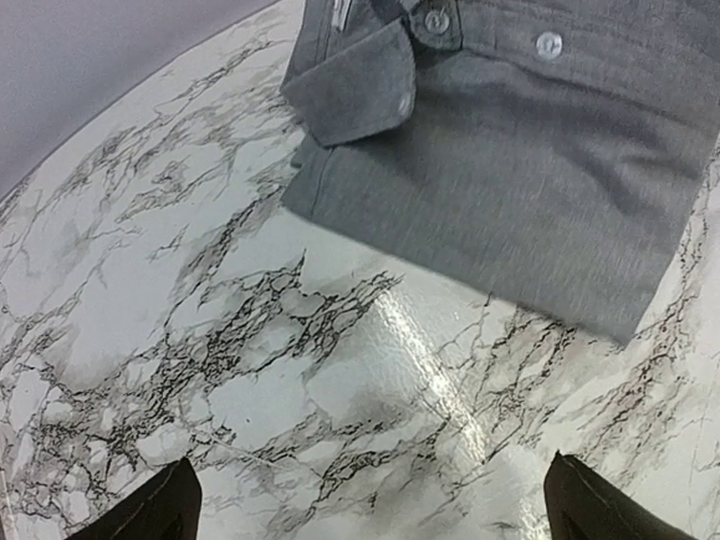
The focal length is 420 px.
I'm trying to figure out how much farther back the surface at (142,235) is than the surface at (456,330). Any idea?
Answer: Estimated 6.6 cm.
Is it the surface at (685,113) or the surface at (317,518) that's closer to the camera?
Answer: The surface at (685,113) sits closer.
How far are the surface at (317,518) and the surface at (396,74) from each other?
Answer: I'd say 22.2 cm.
